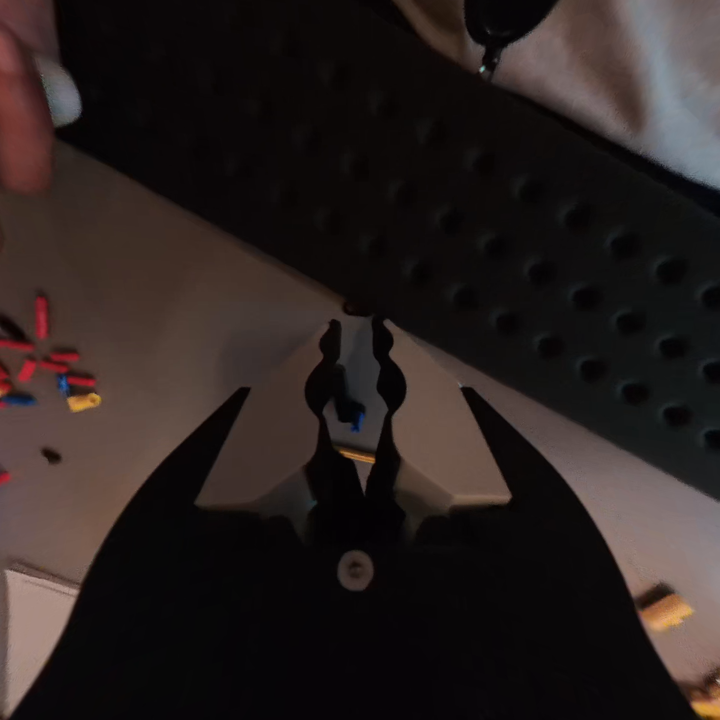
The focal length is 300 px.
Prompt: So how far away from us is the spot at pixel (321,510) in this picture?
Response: 17.0 centimetres

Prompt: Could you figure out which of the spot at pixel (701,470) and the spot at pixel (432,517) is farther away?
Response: the spot at pixel (701,470)

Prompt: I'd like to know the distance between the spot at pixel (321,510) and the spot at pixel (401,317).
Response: 11.6 centimetres

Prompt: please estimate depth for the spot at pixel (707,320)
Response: 12.3 centimetres

